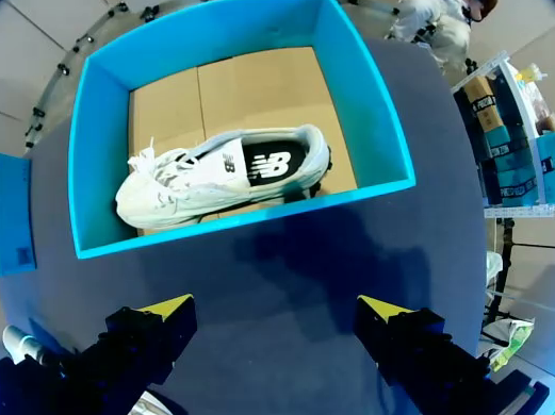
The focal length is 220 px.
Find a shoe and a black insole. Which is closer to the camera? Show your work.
Shoe: pixel (241, 168), depth ≈ 21.3 cm
Black insole: pixel (274, 161), depth ≈ 27.4 cm
Depths: 21.3 < 27.4
Closer to the camera: shoe
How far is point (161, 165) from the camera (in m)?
0.230
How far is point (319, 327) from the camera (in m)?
0.321
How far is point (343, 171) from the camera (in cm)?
32.3
